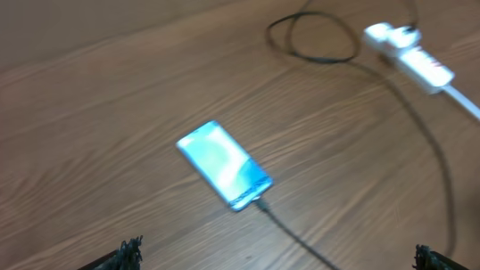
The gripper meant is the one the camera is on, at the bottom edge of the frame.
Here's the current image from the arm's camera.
- the phone @ x=215, y=154 sideways correction: 0.105 m to the left
- forward distance from the gripper tips along the gripper's pointing direction to the phone @ x=215, y=154: 0.350 m
